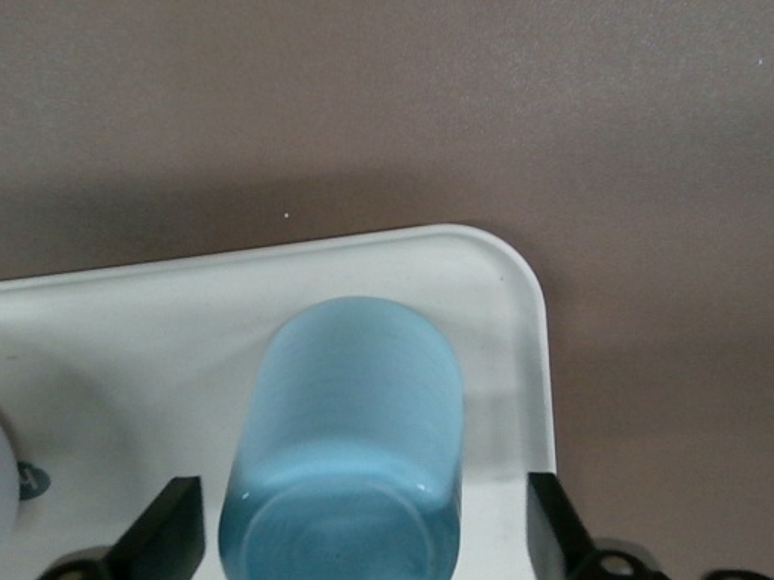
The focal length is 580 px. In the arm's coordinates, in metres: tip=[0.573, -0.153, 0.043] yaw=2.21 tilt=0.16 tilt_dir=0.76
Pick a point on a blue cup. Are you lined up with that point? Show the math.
Blue cup: pixel (347, 459)
Where the gripper would land: (367, 488)
Gap right in the image ≈ -0.002 m
Gap up in the image ≈ 0.029 m
Image right, in the arm's axes = (cos(yaw), sin(yaw)) = (cos(2.21), sin(2.21)) = (-0.597, 0.803)
Image up, in the arm's axes = (-sin(yaw), cos(yaw)) = (-0.803, -0.597)
Move = gap right × image right + gap up × image up = -0.002 × (-0.597, 0.803) + 0.029 × (-0.803, -0.597) = (-0.022, -0.019) m
New position = tip + move = (0.573, -0.153) + (-0.022, -0.019) = (0.551, -0.172) m
Length of the move = √((-0.022)² + (-0.019)²) = 0.029 m
Lined up (within 0.02 m)? 0.029 ≥ 0.02, so no
